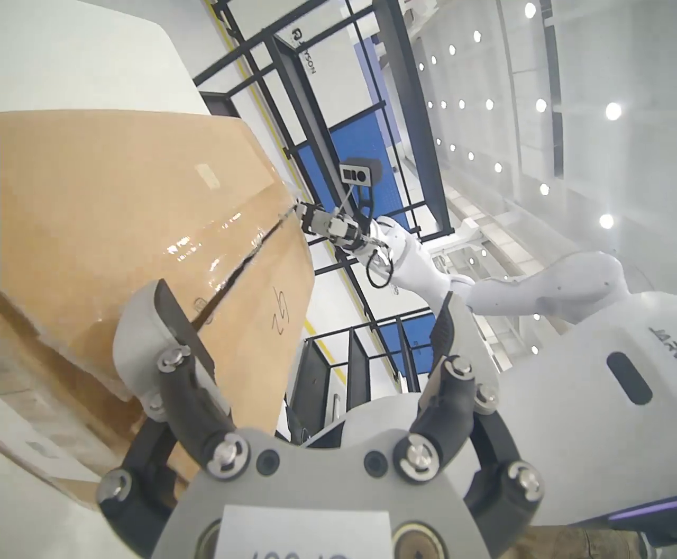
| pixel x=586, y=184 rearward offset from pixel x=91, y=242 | 356.3 centimetres |
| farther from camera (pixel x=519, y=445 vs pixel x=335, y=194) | Pixel x=335, y=194 |
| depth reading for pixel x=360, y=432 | 49.3 centimetres |
